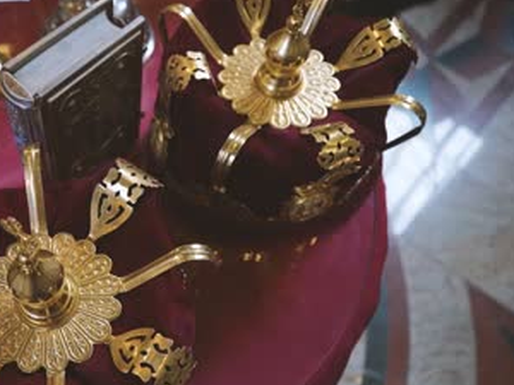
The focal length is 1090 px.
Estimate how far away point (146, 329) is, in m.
0.837
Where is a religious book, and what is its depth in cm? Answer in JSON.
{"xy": [77, 91], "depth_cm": 92.8}
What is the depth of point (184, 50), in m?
0.966
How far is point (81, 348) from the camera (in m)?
0.835
